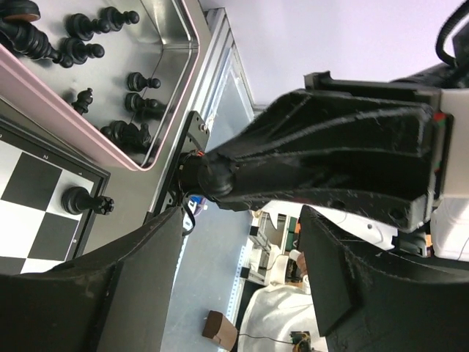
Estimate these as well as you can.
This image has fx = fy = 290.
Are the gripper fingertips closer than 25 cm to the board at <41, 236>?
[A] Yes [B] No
[A]
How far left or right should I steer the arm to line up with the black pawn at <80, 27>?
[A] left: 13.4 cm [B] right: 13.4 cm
[A]
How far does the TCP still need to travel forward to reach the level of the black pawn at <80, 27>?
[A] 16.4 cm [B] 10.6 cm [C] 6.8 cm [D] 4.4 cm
[A]
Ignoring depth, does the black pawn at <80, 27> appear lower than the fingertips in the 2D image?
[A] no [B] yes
[A]
